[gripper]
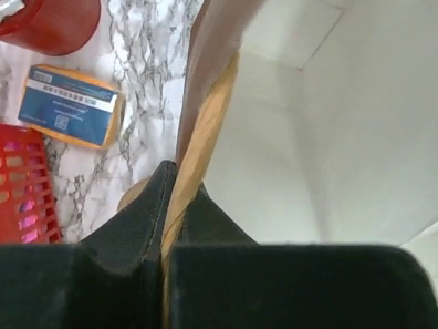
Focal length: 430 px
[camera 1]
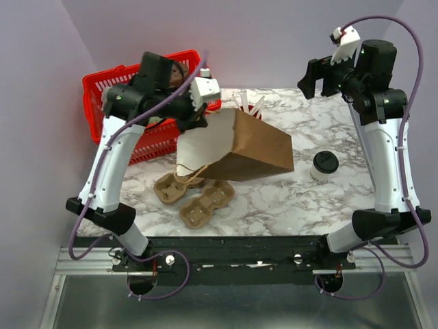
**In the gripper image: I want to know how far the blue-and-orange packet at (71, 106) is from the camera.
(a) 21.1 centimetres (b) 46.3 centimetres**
(b) 46.3 centimetres

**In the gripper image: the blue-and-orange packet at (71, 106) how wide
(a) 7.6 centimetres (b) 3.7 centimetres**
(a) 7.6 centimetres

